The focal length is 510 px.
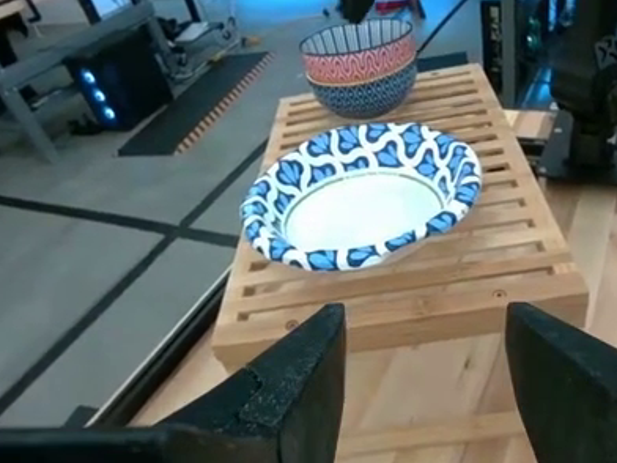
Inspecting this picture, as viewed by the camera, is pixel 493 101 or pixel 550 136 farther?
pixel 550 136

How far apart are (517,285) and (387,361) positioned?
0.225 meters

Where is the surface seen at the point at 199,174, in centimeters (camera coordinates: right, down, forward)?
(-61.1, -32.9, 303.7)

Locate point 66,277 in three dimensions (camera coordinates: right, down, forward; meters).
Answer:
(-1.093, 0.214, 2.500)

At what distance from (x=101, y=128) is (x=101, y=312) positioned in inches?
82.54

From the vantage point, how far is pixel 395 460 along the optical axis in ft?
1.430

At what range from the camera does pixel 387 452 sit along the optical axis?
44.4 centimetres

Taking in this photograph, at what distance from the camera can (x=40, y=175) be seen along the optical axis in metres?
3.499

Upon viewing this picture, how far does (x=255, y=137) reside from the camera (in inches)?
128.09

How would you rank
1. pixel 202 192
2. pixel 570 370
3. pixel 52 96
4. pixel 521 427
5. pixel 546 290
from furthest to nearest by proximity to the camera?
pixel 52 96
pixel 202 192
pixel 521 427
pixel 546 290
pixel 570 370

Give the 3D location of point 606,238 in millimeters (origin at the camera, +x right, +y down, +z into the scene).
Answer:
(355, 8, 562)

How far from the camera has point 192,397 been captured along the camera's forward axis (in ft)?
1.839

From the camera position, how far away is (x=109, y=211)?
2891mm

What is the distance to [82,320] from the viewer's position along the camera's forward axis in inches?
87.32

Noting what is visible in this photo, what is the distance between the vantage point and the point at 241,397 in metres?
0.067

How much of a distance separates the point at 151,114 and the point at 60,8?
1273 mm

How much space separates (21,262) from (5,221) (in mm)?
551

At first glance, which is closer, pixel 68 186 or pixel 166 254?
pixel 166 254

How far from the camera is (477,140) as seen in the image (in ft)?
1.576

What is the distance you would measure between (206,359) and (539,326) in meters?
0.550

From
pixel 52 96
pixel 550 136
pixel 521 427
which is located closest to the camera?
pixel 521 427

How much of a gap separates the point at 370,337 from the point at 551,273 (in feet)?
0.429

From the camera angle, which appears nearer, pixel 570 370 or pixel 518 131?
pixel 570 370
